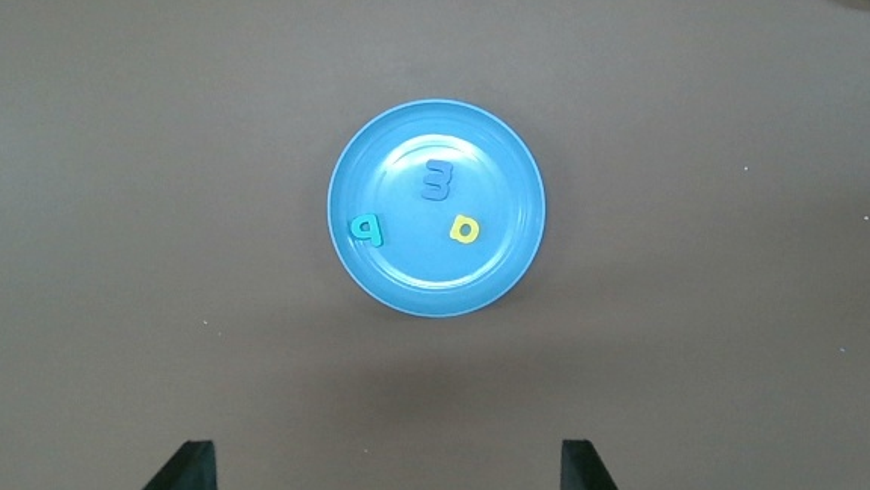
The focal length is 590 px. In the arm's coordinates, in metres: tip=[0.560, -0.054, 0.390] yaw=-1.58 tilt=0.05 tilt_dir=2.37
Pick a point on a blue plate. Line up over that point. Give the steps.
Blue plate: pixel (438, 217)
Spot straight below the gripper: (432, 245)
Gap right in the image ≈ 0.007 m
Gap up in the image ≈ 0.027 m
Image right, in the arm's axes = (cos(yaw), sin(yaw)) = (cos(-1.58), sin(-1.58)) = (-0.009, -1.000)
Image up, in the arm's axes = (-sin(yaw), cos(yaw)) = (1.000, -0.009)
Move = gap right * image right + gap up * image up = 0.007 * (-0.009, -1.000) + 0.027 * (1.000, -0.009) = (0.027, -0.007) m
Goal = tip + move = (0.560, -0.054) + (0.027, -0.007) = (0.587, -0.061) m
Distance to move = sqrt(0.027^2 + (-0.007)^2) = 0.028 m
Already lined up (within 0.02 m)? 0.028 >= 0.02, so no
